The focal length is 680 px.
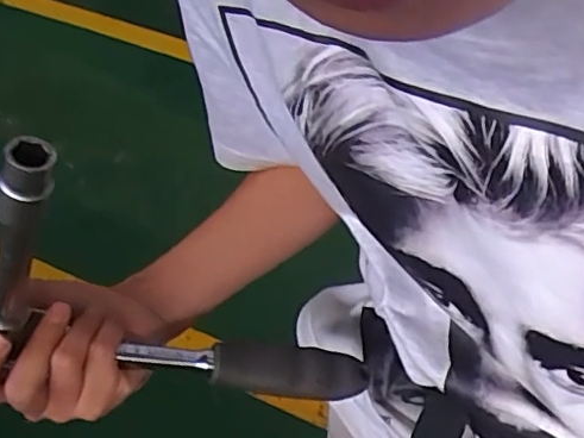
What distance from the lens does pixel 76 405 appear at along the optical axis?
391 mm

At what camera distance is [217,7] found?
33.6 cm

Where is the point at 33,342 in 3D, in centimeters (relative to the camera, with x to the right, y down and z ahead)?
(-14.1, 6.7, 37.8)

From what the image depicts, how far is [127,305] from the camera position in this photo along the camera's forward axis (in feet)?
1.45

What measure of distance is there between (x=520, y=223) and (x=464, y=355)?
0.17 m

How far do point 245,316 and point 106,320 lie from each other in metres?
0.35

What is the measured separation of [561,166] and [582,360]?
3.73 inches

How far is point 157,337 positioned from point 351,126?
22.1 cm

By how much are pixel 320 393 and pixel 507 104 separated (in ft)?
0.91

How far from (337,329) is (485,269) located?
0.28 metres

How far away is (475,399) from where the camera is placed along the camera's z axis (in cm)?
36.6

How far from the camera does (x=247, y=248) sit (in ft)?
1.71

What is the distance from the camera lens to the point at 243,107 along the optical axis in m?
0.44

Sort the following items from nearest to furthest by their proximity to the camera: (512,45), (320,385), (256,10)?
(512,45), (256,10), (320,385)

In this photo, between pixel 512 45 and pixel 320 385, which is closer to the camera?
pixel 512 45

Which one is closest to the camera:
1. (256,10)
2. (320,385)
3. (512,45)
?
(512,45)

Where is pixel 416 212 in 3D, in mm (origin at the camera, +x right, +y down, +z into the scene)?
(54, -3, 295)

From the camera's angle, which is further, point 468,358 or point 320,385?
point 320,385

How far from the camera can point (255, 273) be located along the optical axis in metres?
0.52

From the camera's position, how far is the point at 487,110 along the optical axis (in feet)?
0.72

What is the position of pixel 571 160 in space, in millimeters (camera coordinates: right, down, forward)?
(83, -18, 201)

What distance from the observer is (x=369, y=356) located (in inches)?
19.85
